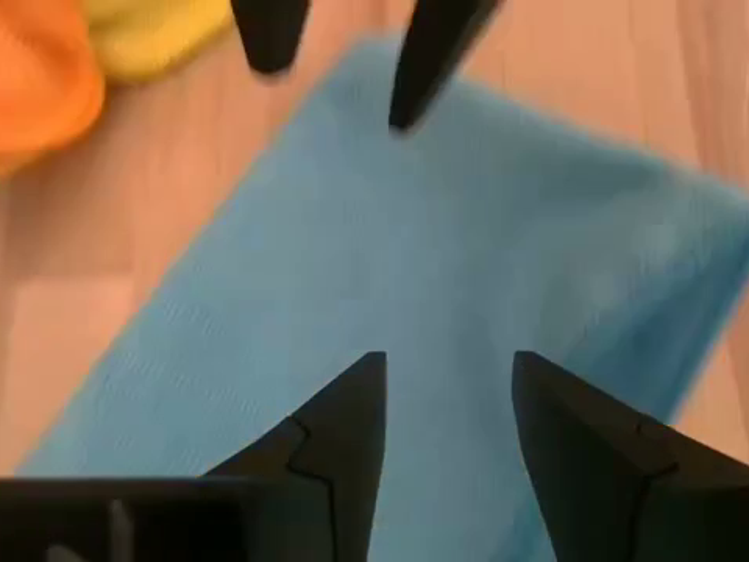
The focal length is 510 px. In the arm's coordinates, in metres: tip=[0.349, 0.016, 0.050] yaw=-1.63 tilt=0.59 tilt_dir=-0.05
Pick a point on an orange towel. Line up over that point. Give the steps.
Orange towel: at (10, 83)
Where the gripper would land: (443, 382)
Error right in the picture ≈ -0.137 m
Error up in the picture ≈ 0.090 m
Picture right, in the arm's axes = (cos(yaw), sin(yaw)) = (cos(-1.63), sin(-1.63)) = (-0.059, -0.998)
Picture up, in the arm's axes = (-sin(yaw), cos(yaw)) = (0.998, -0.059)
Move = error right * picture right + error up * picture up = -0.137 * (-0.059, -0.998) + 0.090 * (0.998, -0.059) = (0.098, 0.131) m
Goal = tip + move = (0.349, 0.016) + (0.098, 0.131) = (0.447, 0.147) m
Length of the move = sqrt(0.098^2 + 0.131^2) = 0.164 m
Lined up before moving (within 0.02 m)? 0.164 >= 0.02, so no
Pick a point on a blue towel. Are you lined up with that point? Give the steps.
Blue towel: at (492, 236)
Where the gripper would land: (443, 382)
Error right in the picture ≈ 0.018 m
Error up in the picture ≈ 0.050 m
Picture right, in the arm's axes = (cos(yaw), sin(yaw)) = (cos(-1.63), sin(-1.63)) = (-0.059, -0.998)
Picture up, in the arm's axes = (-sin(yaw), cos(yaw)) = (0.998, -0.059)
Move = error right * picture right + error up * picture up = 0.018 * (-0.059, -0.998) + 0.050 * (0.998, -0.059) = (0.049, -0.021) m
Goal = tip + move = (0.349, 0.016) + (0.049, -0.021) = (0.398, -0.005) m
Length of the move = sqrt(0.049^2 + (-0.021)^2) = 0.053 m
Lined up (within 0.02 m)? 0.053 >= 0.02, so no
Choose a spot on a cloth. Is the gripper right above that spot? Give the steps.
Cloth: at (149, 32)
Where the gripper would land: (443, 382)
Error right in the picture ≈ -0.105 m
Error up in the picture ≈ 0.123 m
Picture right, in the arm's axes = (cos(yaw), sin(yaw)) = (cos(-1.63), sin(-1.63)) = (-0.059, -0.998)
Picture up, in the arm's axes = (-sin(yaw), cos(yaw)) = (0.998, -0.059)
Move = error right * picture right + error up * picture up = -0.105 * (-0.059, -0.998) + 0.123 * (0.998, -0.059) = (0.129, 0.098) m
Goal = tip + move = (0.349, 0.016) + (0.129, 0.098) = (0.478, 0.114) m
Length of the move = sqrt(0.129^2 + 0.098^2) = 0.162 m
Lined up (within 0.02 m)? 0.162 >= 0.02, so no
